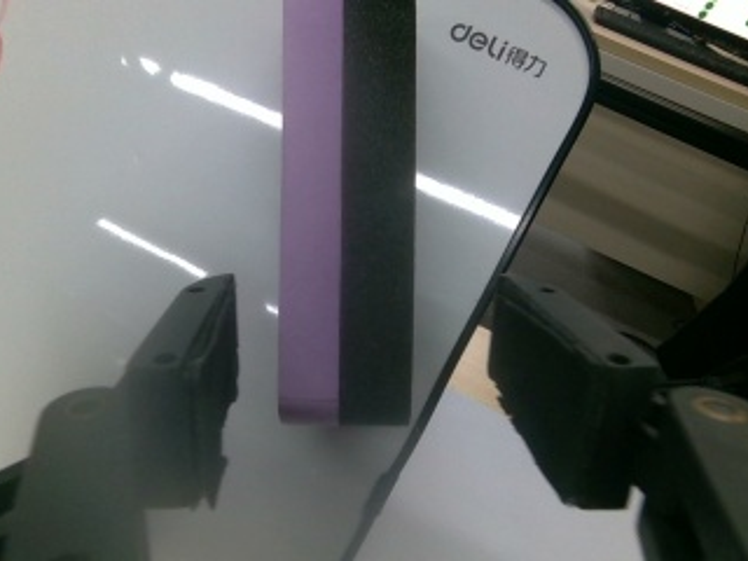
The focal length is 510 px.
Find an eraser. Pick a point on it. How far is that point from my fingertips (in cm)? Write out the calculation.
Where the fingertips would meet: pixel (359, 309), depth ≈ 11.2 cm
Eraser: pixel (347, 211), depth ≈ 10.6 cm
Forward = object depth - fingertip depth = 10.6 - 11.2 = -0.6 cm
Right of the fingertips ≈ -0.3 cm
Down from the fingertips ≈ -2.1 cm
Straight-line distance = √(forward² + right² + down²) = √((-0.6)² + (-0.3)² + (-2.1)²) = 2.2 cm
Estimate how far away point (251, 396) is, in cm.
15.4
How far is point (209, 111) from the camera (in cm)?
15.7
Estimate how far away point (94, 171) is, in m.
0.162
